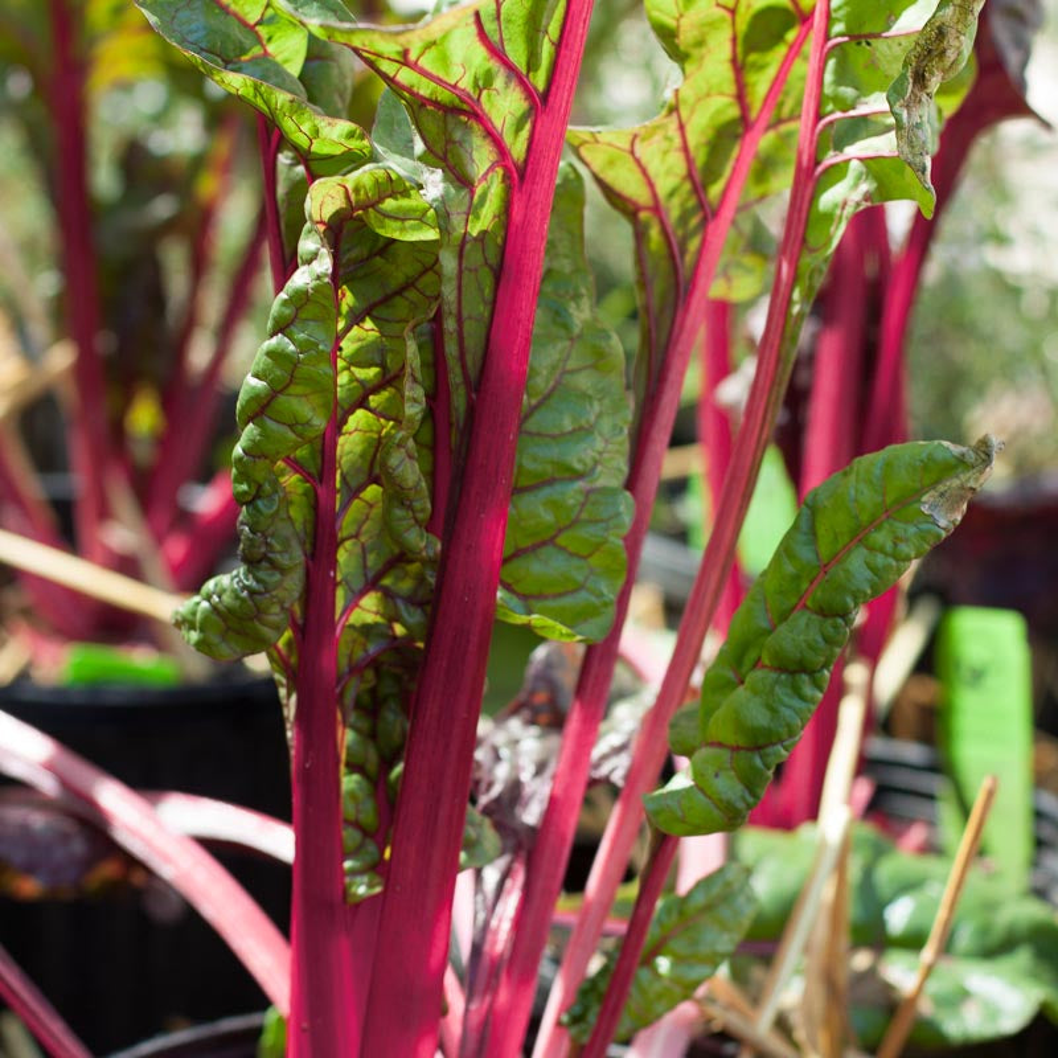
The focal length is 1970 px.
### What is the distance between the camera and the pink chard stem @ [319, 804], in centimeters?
48.1 centimeters

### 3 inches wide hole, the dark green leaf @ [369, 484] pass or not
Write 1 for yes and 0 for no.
1

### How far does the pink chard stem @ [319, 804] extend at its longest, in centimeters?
17.3 centimeters

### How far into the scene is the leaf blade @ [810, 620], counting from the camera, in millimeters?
445 millimeters

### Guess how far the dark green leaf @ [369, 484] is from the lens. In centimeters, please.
47.2 centimeters

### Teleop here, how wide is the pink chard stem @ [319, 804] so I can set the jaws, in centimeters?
1.2 centimeters

